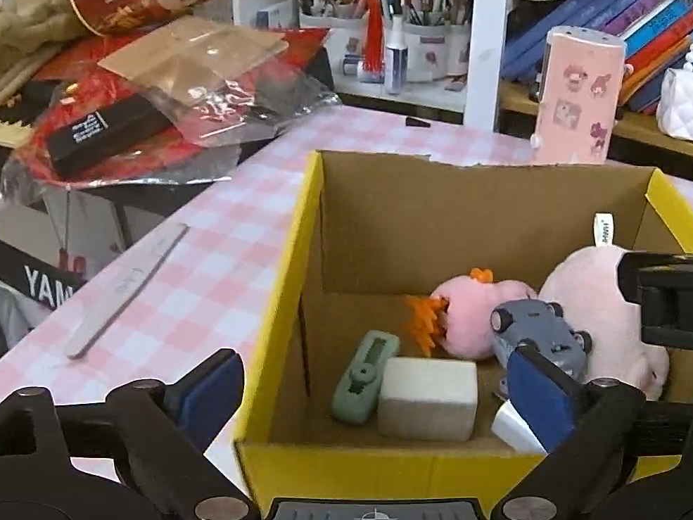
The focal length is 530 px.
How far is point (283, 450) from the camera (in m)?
0.15
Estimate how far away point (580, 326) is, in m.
0.28
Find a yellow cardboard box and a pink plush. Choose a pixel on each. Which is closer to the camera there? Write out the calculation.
Yellow cardboard box: pixel (382, 228), depth: about 35.4 cm
Pink plush: pixel (472, 297), depth: about 31.5 cm
Compare the depths: 31.5 < 35.4
Answer: pink plush
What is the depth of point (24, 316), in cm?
104.1
